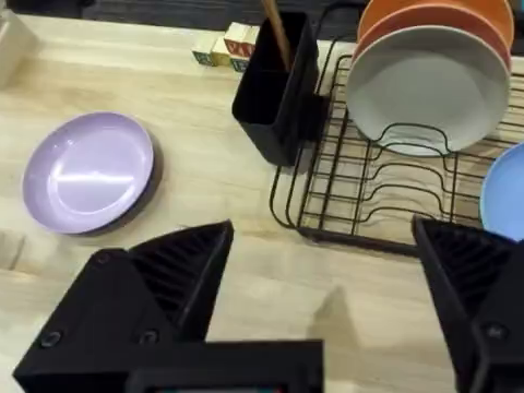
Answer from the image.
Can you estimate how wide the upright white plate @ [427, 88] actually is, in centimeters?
Close to 17.2 centimeters.
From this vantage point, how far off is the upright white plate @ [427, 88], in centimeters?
It's about 45.3 centimeters away.
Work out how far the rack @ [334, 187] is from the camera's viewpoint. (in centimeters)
Depth: 50.6 centimeters.
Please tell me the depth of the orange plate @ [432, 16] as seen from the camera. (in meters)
0.391 meters from the camera.
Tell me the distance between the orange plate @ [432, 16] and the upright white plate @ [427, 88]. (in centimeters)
approx 8.4 centimeters
